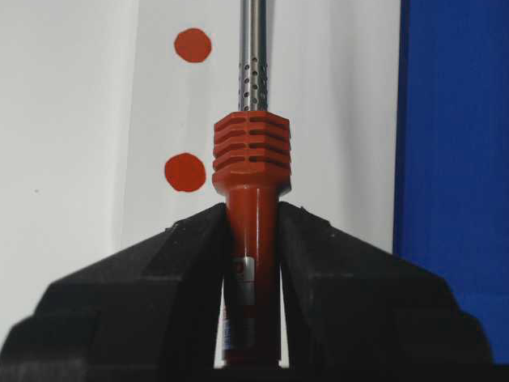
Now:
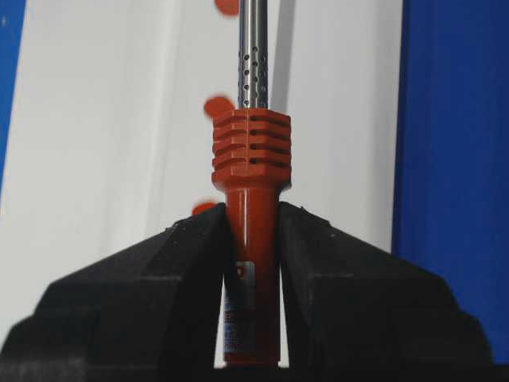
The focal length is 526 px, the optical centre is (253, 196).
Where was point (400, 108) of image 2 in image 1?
[400, 43]
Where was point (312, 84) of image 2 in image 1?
[300, 18]
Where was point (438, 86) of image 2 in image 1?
[443, 16]
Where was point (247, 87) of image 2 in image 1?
moved
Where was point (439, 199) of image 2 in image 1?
[446, 144]
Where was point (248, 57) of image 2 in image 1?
moved
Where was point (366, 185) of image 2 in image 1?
[365, 131]
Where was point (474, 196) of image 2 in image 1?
[486, 140]
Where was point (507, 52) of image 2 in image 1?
out of view
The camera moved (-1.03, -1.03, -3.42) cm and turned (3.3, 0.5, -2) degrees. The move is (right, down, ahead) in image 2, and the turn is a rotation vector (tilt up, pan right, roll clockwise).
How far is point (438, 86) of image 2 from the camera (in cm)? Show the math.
In image 1: (443, 16)
Lens distortion: small
With the camera's turn undone = (443, 16) rotated by (-3.3, -0.5, 2) degrees = (440, 56)
Shift in y = 56 − 86 = -30 px
Pixels from centre = 56 − 196 = -140 px
Depth = (focal length × move down − pixels from centre × move ahead) ÷ shift = (526 × (-1.03) − (-140) × (-3.42)) ÷ (-30) = (-541.78 − 478.8) ÷ (-30) = -1020.58 ÷ (-30) = 34.0 cm
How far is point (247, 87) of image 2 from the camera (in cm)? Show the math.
In image 1: it moved, so can't triangulate
Depth by eye ≈ 15.8 cm
